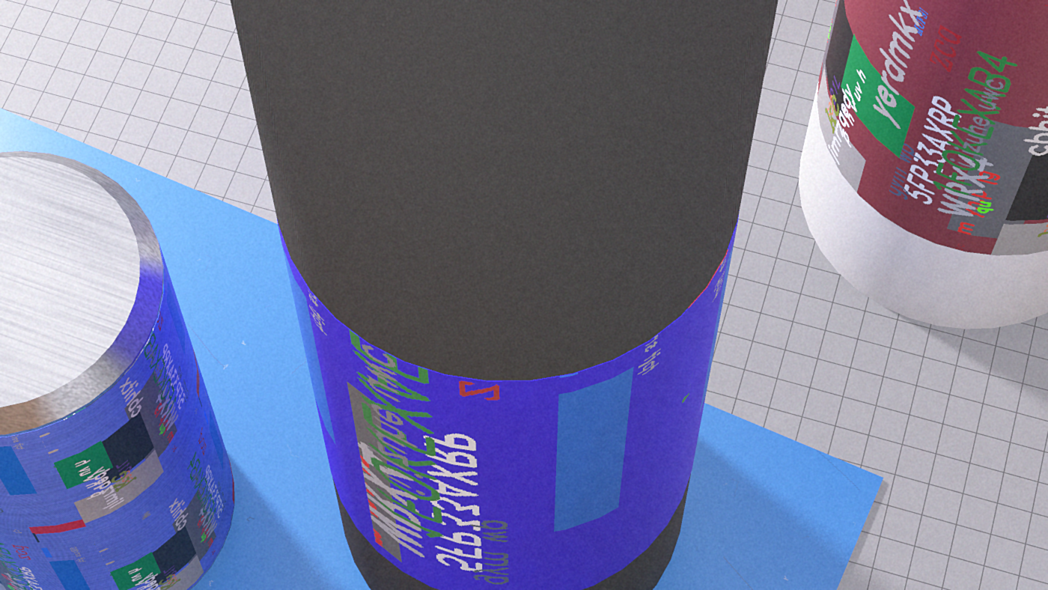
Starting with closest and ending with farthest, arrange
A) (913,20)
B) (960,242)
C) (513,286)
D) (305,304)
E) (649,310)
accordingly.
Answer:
(513,286) → (649,310) → (305,304) → (913,20) → (960,242)

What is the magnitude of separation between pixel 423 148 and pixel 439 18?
0.073ft

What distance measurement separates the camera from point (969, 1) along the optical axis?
42.1 centimetres

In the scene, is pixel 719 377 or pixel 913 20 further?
pixel 719 377

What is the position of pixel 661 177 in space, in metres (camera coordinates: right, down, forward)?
(0.021, -0.018, 0.306)

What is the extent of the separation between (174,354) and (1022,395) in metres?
0.231

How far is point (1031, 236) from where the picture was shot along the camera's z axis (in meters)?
0.491

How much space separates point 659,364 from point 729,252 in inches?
0.97

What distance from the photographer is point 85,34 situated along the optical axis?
1.902ft

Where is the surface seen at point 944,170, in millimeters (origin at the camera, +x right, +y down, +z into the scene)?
(100, -30, 473)

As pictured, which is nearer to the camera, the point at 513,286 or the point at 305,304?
the point at 513,286

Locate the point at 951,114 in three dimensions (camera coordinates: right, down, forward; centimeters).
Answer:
(9.8, -4.1, 45.4)

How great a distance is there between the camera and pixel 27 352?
15.44 inches

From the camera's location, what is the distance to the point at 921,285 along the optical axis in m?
0.519

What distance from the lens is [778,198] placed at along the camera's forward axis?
1.815 feet

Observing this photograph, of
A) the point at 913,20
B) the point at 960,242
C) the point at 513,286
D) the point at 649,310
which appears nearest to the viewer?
the point at 513,286

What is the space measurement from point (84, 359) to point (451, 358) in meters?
0.086

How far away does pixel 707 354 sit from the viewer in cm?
39.9

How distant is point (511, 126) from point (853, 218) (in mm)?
249

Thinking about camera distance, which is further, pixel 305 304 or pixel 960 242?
pixel 960 242

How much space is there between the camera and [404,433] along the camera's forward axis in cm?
38.3

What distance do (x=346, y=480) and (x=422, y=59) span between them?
6.99 inches

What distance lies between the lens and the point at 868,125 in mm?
483
